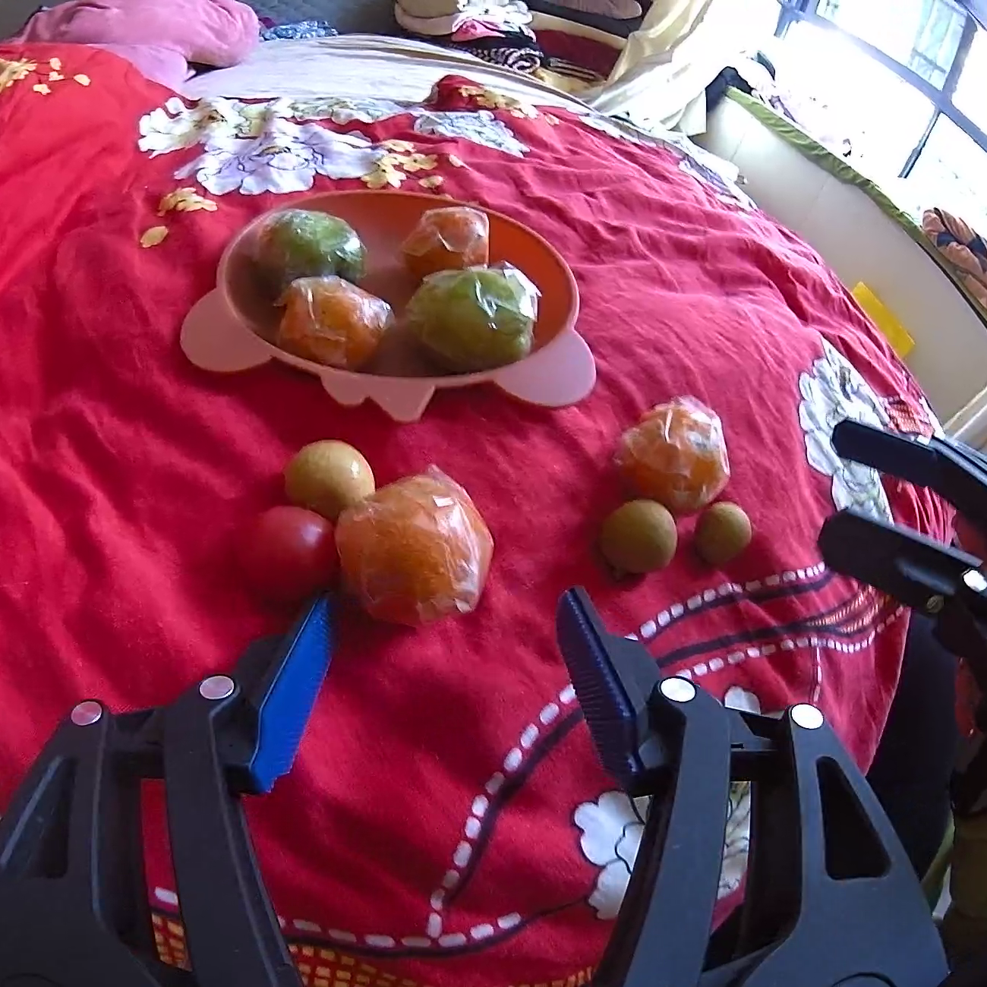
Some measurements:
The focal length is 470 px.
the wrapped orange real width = 1.6 inches.
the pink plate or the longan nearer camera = The longan.
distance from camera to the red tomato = 4.6 inches.
